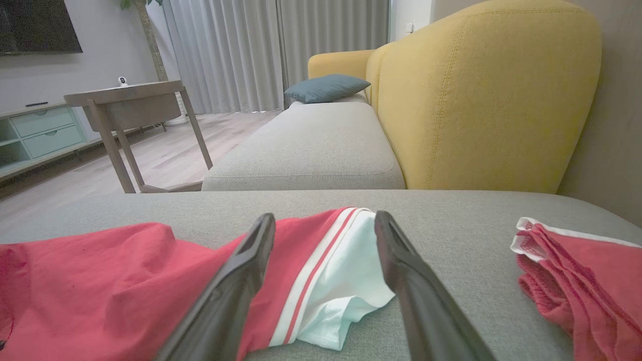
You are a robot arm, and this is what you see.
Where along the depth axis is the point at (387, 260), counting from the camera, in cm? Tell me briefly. The distance from the camera to the point at (387, 260) is 8.5 cm.
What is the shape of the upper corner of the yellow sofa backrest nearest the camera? Smoothly rounded
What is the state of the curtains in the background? The curtains are drawn shut.
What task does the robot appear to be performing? Handling or folding clothes
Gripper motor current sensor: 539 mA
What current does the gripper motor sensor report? The gripper motor sensor reports a current of 539 mA.
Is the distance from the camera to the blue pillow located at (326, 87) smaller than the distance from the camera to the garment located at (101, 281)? no
